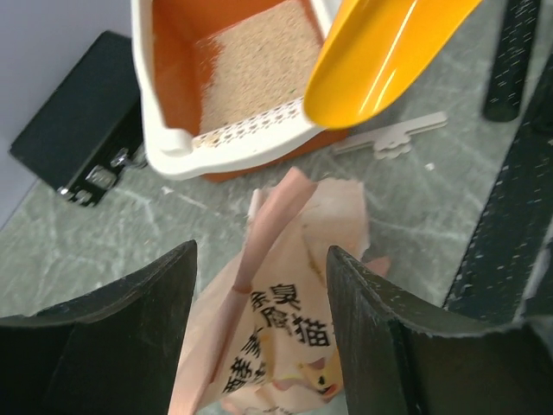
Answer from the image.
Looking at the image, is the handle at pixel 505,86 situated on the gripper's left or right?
Right, no doubt.
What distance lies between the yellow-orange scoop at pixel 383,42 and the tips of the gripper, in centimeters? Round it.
Distance is 11 cm.
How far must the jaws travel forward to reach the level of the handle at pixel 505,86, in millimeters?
293 mm in the pointing direction.
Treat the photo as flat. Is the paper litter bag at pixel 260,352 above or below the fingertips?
The paper litter bag at pixel 260,352 appears below the fingertips in the photo.
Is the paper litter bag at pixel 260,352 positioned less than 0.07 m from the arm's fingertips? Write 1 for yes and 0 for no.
0
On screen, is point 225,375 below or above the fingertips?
In the photo, point 225,375 is below the fingertips.
